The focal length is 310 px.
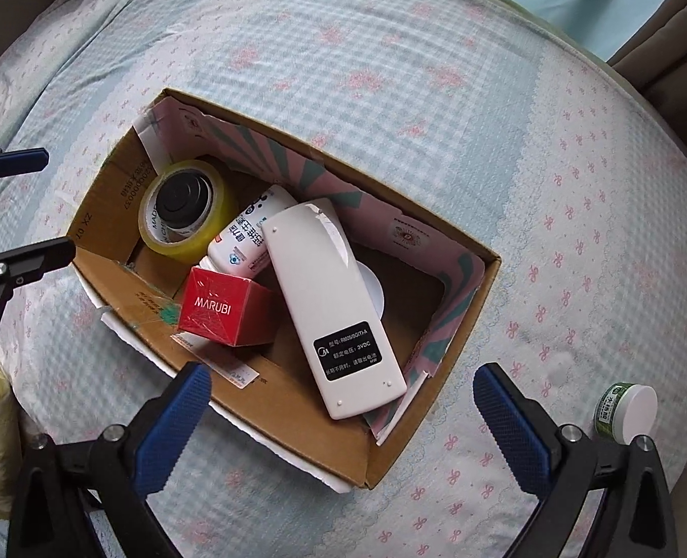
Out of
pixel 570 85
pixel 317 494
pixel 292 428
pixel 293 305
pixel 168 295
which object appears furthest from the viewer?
pixel 570 85

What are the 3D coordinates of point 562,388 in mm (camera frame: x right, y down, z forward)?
(225, 112, 246)

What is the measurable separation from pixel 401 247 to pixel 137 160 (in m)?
0.251

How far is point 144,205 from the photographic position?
246mm

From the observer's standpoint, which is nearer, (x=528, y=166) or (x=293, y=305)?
(x=293, y=305)

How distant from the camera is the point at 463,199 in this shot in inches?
10.94

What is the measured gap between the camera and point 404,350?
0.837 ft

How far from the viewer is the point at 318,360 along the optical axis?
0.664 feet

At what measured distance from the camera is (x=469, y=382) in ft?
0.830

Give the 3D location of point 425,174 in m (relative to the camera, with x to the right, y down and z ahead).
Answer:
(0.080, -0.101, 0.282)

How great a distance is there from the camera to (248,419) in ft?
0.534

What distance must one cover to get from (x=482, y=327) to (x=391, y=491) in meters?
0.175

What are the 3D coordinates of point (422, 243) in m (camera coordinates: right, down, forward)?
(0.056, -0.025, 0.215)

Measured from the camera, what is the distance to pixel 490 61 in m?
0.309

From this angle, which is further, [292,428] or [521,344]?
[521,344]

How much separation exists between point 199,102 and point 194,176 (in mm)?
70

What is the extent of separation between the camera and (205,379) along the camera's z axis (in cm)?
10.5

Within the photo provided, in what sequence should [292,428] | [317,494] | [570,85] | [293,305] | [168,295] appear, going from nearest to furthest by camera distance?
[292,428] → [293,305] → [317,494] → [168,295] → [570,85]

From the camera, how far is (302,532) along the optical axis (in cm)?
22.8

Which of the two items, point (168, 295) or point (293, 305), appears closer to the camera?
point (293, 305)

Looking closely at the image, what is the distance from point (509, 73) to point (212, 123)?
0.375 m

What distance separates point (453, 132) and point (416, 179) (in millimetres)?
77

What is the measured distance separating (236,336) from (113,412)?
9.31 inches
